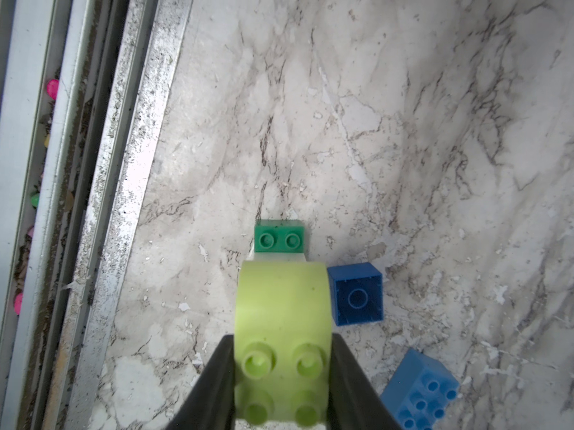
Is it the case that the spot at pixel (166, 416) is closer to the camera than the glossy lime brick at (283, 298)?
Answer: no
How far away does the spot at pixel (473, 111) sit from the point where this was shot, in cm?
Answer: 17.0 cm
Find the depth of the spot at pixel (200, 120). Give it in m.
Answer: 0.156 m
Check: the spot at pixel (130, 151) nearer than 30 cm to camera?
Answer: yes
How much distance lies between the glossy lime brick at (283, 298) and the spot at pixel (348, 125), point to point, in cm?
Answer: 12.4 cm
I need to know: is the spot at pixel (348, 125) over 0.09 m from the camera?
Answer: yes
